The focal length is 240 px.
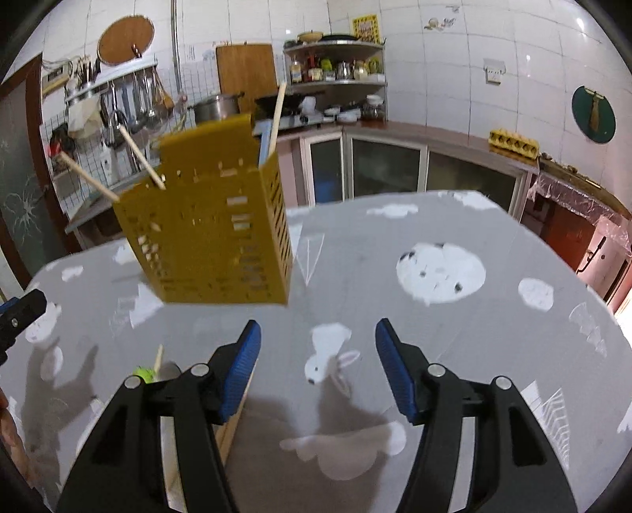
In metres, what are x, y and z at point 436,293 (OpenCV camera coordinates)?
(0.117, 0.034, 0.217)

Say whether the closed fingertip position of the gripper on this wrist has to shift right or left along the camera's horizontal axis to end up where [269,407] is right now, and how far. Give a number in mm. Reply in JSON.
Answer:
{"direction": "left", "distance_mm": 34}

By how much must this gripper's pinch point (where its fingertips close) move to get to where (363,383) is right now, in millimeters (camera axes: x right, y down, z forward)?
(32, 53, 28)

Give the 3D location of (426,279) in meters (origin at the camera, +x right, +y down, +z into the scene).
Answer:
(0.112, 0.021, 0.233)

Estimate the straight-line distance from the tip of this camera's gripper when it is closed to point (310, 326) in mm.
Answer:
77

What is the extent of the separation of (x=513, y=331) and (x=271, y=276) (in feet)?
0.768

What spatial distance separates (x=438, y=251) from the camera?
0.268 meters

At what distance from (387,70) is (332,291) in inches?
75.30

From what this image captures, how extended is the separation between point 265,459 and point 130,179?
1.358m

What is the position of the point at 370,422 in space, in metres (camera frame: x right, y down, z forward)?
(0.035, 0.108, 0.133)

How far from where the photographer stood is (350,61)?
139.1cm

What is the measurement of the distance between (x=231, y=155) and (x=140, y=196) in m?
0.098

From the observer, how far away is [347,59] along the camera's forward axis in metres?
1.401

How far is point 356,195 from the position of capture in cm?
155.8

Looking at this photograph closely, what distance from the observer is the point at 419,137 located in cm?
99.7

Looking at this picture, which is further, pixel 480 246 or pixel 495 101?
pixel 495 101

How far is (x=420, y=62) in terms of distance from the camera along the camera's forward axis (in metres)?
1.158

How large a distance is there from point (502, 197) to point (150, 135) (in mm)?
1863

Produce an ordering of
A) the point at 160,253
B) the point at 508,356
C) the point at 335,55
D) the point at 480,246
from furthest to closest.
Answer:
the point at 335,55 → the point at 480,246 → the point at 160,253 → the point at 508,356

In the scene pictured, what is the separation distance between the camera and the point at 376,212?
34.5 centimetres

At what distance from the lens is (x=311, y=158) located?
1.282 meters

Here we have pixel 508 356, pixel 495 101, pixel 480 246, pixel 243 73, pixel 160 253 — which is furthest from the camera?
pixel 243 73

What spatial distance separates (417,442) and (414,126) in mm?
1641

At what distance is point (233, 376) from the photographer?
74 mm

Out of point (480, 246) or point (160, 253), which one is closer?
point (160, 253)

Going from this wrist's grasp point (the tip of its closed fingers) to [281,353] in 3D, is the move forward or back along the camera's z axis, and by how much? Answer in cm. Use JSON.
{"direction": "forward", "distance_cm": 5.4}
